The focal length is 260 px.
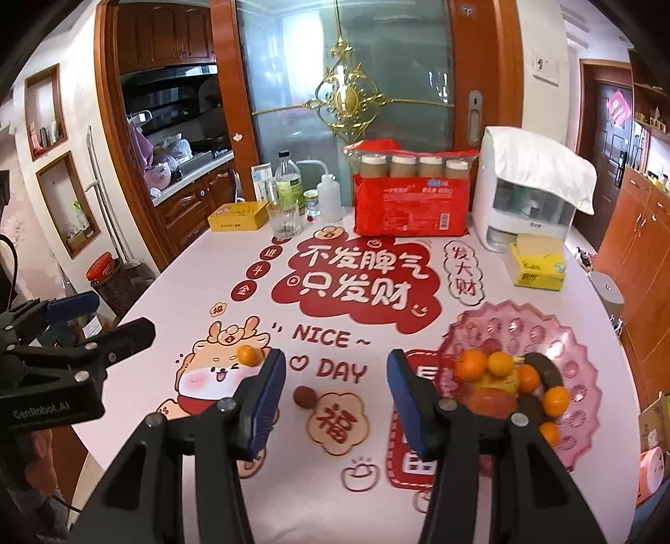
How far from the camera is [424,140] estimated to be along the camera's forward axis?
1.933 ft

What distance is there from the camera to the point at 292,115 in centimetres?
62.2

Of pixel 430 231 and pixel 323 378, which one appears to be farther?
pixel 430 231

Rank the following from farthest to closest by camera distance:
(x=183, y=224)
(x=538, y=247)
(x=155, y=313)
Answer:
1. (x=183, y=224)
2. (x=155, y=313)
3. (x=538, y=247)

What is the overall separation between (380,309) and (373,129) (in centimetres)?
50.5

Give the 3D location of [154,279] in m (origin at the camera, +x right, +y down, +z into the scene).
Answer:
(-1.139, -0.053, 1.313)

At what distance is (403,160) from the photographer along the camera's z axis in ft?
1.630

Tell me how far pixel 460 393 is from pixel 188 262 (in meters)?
0.679

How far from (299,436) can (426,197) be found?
523 mm

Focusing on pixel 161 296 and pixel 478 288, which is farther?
pixel 161 296

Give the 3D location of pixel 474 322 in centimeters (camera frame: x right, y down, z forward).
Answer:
(19.7, 4.9, 32.3)

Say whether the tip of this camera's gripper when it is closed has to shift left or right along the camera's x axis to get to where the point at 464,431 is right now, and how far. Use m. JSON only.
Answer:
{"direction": "right", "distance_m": 0.039}

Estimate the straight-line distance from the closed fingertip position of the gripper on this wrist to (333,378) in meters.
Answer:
0.235

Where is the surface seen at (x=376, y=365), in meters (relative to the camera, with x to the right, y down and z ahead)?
(0.059, 0.113, 0.356)

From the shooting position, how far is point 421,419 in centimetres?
7.3

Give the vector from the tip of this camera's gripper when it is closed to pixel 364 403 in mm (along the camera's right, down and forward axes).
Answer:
(37, 116, 185)

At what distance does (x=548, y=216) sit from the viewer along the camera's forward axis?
1.379 feet

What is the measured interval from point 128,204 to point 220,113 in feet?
4.276

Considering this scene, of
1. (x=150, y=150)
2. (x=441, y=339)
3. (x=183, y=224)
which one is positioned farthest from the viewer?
(x=183, y=224)

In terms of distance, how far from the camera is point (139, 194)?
37.43 inches

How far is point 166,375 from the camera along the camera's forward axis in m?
0.355

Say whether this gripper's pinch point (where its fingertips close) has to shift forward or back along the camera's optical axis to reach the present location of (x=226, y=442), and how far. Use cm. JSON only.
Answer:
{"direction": "back", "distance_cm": 6.8}

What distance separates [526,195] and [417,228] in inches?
10.91

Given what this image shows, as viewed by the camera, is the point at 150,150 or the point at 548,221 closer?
the point at 548,221

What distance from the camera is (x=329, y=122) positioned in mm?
617

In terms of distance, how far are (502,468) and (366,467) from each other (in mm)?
251

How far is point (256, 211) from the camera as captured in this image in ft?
2.234
